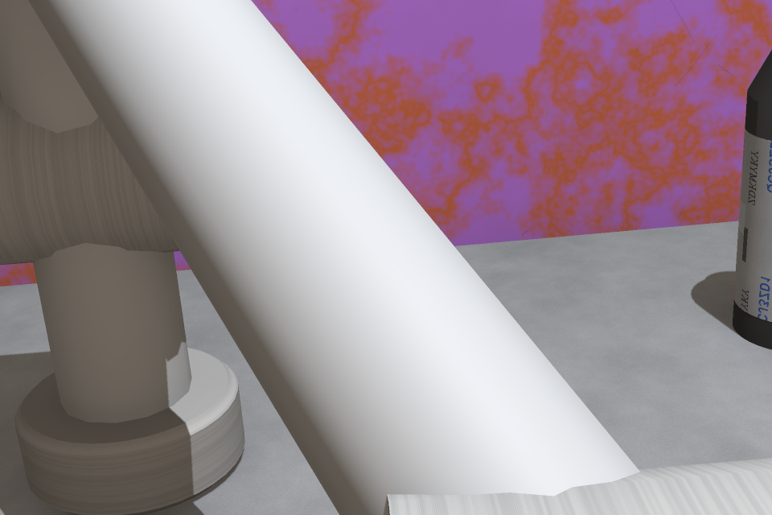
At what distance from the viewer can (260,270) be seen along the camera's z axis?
234 millimetres

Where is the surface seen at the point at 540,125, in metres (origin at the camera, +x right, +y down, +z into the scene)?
(0.096, -0.082, 0.667)

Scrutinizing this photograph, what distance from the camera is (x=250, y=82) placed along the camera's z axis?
262 mm

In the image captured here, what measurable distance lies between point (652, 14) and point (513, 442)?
19.89 inches

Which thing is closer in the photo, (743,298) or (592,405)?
(592,405)

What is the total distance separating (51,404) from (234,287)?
0.802ft

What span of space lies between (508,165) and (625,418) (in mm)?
236

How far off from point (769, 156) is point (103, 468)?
329 mm

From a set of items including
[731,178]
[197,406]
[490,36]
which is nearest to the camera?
[197,406]

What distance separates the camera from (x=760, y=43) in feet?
2.17

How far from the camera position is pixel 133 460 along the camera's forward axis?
42.1cm

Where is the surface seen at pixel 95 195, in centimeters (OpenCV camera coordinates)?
(-10.6, -2.3, 39.1)

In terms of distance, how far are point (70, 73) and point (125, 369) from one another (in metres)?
0.12

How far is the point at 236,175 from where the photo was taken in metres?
0.25

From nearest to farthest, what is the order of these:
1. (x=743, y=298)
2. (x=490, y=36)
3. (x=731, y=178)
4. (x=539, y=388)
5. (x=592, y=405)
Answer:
(x=539, y=388) < (x=592, y=405) < (x=743, y=298) < (x=490, y=36) < (x=731, y=178)

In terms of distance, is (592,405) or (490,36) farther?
(490,36)

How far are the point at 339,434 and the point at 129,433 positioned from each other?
0.773 ft

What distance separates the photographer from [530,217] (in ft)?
2.26

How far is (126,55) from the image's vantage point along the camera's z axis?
280 mm

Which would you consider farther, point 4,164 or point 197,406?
point 197,406

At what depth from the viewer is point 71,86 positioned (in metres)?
0.39

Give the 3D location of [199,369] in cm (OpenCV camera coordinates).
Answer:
(-8.3, 5.0, 47.5)

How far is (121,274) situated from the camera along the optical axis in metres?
0.41
